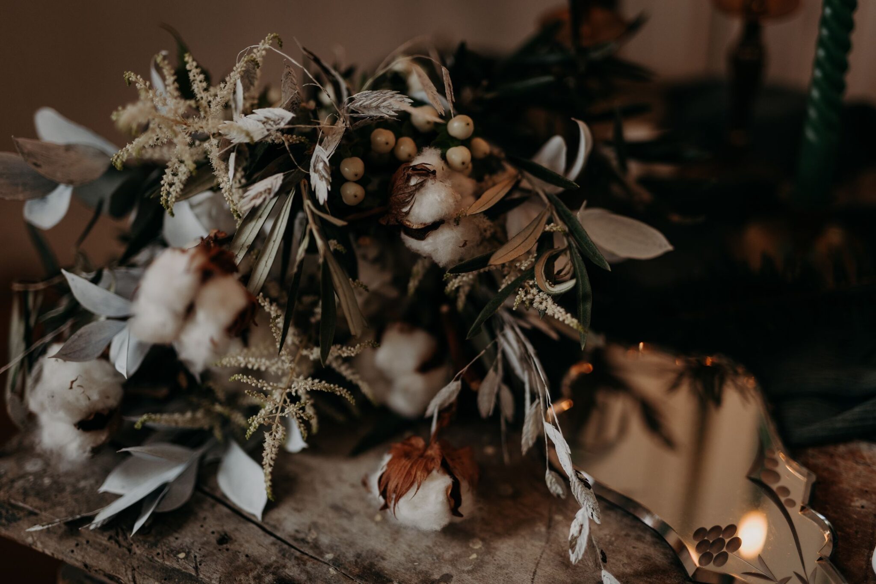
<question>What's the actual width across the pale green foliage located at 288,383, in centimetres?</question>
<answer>My estimate is 7.0 centimetres.</answer>
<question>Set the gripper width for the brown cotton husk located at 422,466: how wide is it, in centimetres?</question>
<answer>4.5 centimetres, roughly.</answer>
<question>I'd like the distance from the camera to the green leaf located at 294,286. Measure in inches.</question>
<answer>13.6 inches.</answer>
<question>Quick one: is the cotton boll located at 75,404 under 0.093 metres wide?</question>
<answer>Yep</answer>
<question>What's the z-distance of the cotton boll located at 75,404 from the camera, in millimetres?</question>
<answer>Roughly 378 millimetres.</answer>
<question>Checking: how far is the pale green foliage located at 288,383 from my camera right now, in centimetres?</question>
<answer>Around 36.3 centimetres.</answer>
